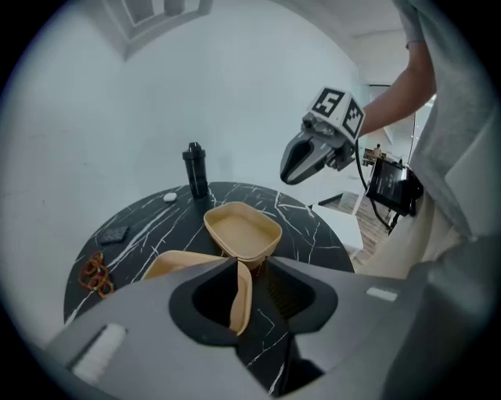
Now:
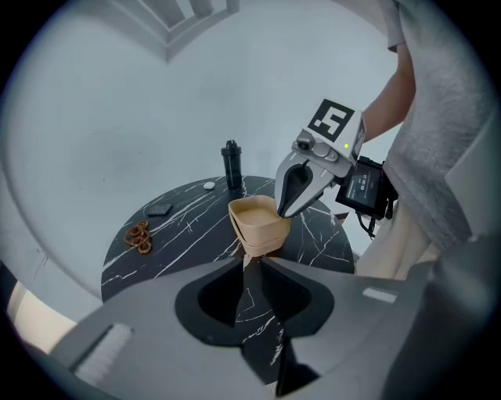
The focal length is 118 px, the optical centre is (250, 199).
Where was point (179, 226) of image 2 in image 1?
[143, 253]
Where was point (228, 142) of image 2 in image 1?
[191, 145]
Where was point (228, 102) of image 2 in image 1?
[186, 105]
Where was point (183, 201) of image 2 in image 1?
[141, 220]
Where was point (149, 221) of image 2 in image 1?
[103, 252]
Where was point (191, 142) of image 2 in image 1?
[144, 150]
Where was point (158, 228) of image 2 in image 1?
[117, 260]
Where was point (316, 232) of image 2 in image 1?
[301, 227]
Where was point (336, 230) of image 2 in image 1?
[317, 222]
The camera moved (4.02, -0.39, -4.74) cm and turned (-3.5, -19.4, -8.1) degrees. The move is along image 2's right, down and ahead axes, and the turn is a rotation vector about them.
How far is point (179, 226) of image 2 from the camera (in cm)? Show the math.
Match in image 1: (143, 253)
Lens distortion: too large to triangulate
Depth by eye ≈ 34.0 cm
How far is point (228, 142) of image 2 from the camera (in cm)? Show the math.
Match in image 1: (191, 145)
Lens distortion: too large to triangulate
Depth by eye ≈ 44.3 cm
